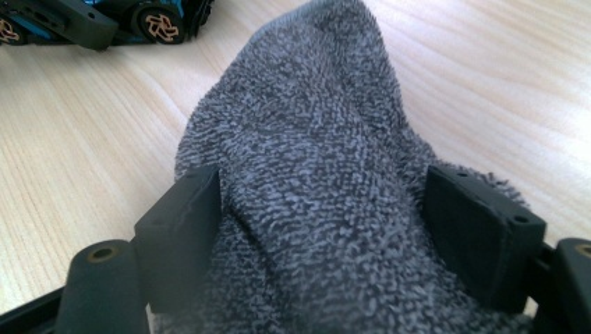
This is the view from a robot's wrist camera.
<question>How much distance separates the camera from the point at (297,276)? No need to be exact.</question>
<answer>8 cm</answer>
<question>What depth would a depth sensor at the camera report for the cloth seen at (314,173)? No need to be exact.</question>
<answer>9 cm</answer>
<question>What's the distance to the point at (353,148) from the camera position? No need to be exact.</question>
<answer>10 cm</answer>
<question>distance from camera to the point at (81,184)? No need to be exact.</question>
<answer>13 cm</answer>
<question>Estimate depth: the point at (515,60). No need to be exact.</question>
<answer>16 cm</answer>
